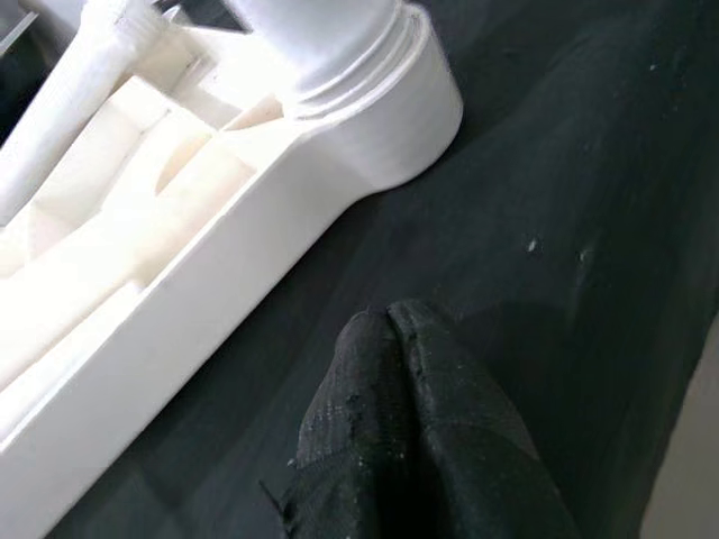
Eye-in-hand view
> Is point (655, 21) more distant from the camera than 60 millimetres? Answer yes or no.
Yes
> Need depth of point (652, 27) from the camera. Tell me briefly.
Measured from the camera, point (652, 27) is 134 millimetres away.
> what is distance between the corner socket near (383, 94) and point (329, 382)
Tell me briefly.
Point (329, 382) lies at a distance from the corner socket near (383, 94) of about 90 millimetres.
> does the camera sit more than 300 millimetres from the corner socket near (383, 94)
Answer yes or no.
No
> Do you think point (329, 382) or point (506, 353) is closer to the camera? Tell me briefly.
Of point (329, 382) and point (506, 353), the shallower in depth is point (329, 382).
> Distance, point (655, 21) to point (561, 115)? Tell me briefly.
The 3D distance between point (655, 21) and point (561, 115) comes to 35 millimetres.
